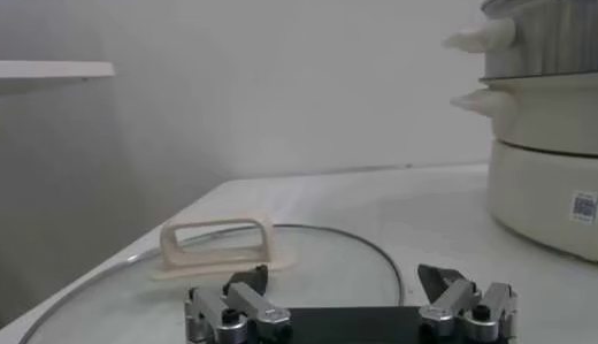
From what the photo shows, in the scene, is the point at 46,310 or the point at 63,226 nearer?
the point at 46,310

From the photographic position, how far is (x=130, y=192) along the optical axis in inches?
31.67

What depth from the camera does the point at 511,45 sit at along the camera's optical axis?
0.309 meters

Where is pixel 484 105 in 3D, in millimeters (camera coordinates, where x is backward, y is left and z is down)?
(-329, -167, -60)

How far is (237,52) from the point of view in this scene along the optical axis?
69.0 cm

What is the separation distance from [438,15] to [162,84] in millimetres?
508

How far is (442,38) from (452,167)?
217mm

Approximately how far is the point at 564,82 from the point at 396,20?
0.411 meters

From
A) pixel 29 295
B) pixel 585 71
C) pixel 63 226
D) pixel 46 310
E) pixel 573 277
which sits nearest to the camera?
pixel 585 71

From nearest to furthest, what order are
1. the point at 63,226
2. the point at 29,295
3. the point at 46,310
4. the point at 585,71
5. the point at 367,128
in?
the point at 585,71 < the point at 46,310 < the point at 367,128 < the point at 63,226 < the point at 29,295

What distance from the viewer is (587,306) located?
0.236 m

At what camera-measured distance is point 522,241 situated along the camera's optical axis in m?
0.341

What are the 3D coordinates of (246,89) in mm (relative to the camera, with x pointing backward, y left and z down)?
(-703, 94, -151)

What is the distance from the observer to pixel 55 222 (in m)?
0.859

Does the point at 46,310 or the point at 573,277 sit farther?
the point at 46,310

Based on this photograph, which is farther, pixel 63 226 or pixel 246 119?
pixel 63 226

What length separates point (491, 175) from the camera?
38.2 cm

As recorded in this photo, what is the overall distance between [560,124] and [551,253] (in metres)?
0.113

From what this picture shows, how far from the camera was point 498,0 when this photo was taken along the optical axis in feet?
1.039

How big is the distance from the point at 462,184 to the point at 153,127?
0.576 meters

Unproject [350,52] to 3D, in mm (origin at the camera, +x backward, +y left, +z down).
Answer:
(-653, -89, -206)

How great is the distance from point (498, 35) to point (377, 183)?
31.6cm

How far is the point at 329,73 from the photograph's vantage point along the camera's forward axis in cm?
66.8
